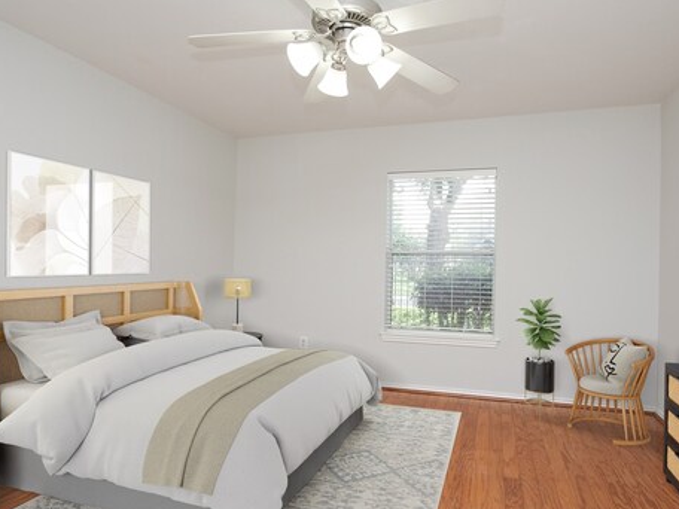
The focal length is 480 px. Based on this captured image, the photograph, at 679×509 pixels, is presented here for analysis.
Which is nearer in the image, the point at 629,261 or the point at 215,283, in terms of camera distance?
the point at 629,261

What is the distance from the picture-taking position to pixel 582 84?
3.86 m

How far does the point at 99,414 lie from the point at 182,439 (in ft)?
1.80

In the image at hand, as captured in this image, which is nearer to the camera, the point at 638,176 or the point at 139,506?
the point at 139,506

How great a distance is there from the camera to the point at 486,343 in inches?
188

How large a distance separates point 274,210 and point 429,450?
3259 millimetres

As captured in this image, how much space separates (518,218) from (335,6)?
336 centimetres

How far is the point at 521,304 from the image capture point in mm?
4674

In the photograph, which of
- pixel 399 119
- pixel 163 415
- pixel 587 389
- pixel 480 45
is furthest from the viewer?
pixel 399 119

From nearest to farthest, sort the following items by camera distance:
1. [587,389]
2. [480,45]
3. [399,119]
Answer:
[480,45] < [587,389] < [399,119]

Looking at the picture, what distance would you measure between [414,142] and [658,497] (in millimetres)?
3657

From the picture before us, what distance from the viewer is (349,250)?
5304mm

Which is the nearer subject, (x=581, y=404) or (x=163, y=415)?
(x=163, y=415)

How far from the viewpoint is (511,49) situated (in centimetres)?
328

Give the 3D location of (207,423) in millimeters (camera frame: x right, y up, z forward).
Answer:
(-635, -818, 2330)

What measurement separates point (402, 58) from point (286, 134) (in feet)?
11.3

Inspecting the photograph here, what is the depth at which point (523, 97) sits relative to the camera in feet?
13.8

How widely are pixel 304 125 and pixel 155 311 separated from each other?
245cm

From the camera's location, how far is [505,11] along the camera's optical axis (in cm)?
278

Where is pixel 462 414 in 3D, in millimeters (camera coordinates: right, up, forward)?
(1104, -1435, 4260)

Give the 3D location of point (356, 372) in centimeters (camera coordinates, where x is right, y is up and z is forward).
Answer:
(13, -91, 366)

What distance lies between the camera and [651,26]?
2901 mm

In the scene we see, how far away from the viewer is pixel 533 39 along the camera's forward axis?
3115mm
